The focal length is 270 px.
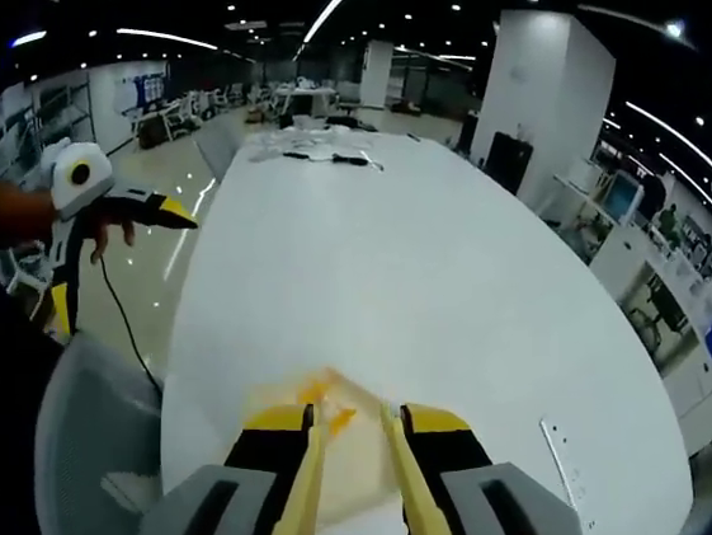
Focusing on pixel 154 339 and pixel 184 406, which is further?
pixel 154 339

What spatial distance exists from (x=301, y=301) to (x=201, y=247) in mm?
301

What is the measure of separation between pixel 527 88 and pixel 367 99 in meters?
4.276

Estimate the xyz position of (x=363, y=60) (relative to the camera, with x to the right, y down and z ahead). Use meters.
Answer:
(0.147, -4.623, 4.661)

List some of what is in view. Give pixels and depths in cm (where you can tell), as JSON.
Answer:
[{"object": "container", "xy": [354, 467], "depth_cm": 26.2}, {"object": "grey chair", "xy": [92, 422]}]

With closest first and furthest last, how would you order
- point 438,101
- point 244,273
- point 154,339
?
point 244,273, point 154,339, point 438,101

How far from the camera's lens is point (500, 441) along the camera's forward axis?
0.964 ft

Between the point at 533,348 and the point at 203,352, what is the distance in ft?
1.974

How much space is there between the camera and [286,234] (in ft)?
2.021

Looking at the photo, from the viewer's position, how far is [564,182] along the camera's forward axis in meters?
1.800

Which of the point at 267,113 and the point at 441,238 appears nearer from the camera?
the point at 441,238

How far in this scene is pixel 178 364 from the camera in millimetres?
338

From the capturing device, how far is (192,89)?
170.16 inches

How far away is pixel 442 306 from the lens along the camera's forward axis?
0.493 m

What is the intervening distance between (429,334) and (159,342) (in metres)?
1.742

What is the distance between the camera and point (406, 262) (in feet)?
1.913

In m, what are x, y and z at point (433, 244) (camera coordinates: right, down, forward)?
(0.192, -0.058, 0.648)

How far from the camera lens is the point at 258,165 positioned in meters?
0.951
